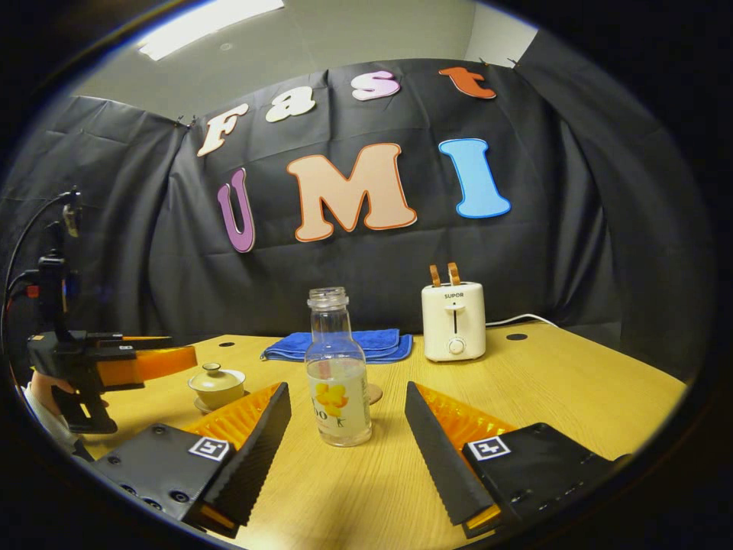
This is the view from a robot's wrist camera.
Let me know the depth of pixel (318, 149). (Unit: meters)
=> 0.702 meters.
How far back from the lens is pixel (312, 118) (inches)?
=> 28.5 inches.
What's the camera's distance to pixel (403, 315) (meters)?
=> 0.643 meters.
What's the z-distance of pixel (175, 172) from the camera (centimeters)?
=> 88.3 centimeters.
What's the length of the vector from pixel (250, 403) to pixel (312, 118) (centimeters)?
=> 98.9 centimeters.
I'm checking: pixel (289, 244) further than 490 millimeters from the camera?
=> Yes.
